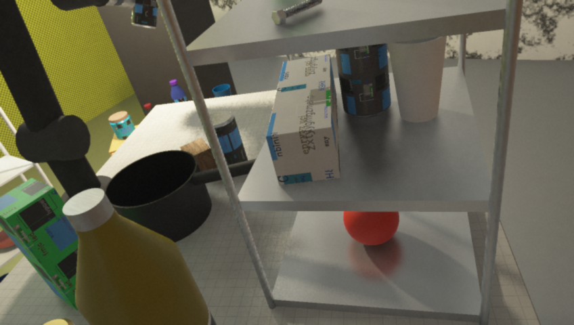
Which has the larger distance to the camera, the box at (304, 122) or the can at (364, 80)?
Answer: The can
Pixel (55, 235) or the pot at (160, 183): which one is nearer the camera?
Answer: Pixel (55, 235)
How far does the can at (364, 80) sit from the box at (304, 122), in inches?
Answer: 5.1 inches
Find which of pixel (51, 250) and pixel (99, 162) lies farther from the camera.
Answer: Pixel (99, 162)
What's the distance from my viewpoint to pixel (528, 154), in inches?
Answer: 71.5 inches
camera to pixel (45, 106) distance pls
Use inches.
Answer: 29.2 inches
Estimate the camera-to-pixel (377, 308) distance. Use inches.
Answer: 20.3 inches
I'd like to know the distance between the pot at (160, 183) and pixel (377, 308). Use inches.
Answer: 20.1 inches
